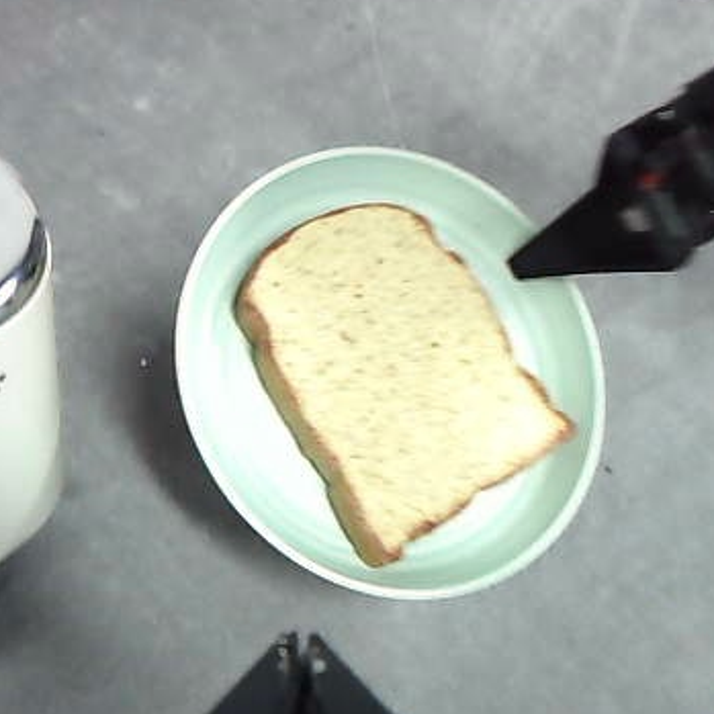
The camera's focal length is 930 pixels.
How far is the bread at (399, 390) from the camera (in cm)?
45.2
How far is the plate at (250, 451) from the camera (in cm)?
42.5
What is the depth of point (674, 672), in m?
0.465
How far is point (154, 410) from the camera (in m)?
0.487
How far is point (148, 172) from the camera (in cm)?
57.9
